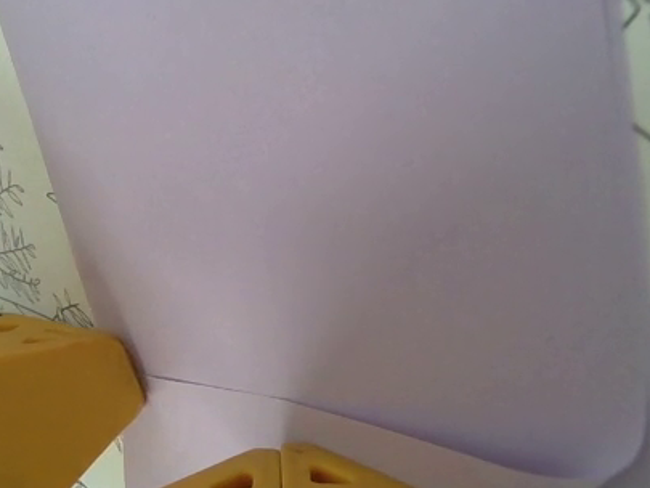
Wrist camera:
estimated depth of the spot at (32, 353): 0.10 meters
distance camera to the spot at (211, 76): 0.08 meters
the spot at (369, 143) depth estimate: 0.07 meters
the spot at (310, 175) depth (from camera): 0.08 meters
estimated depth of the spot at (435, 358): 0.07 meters
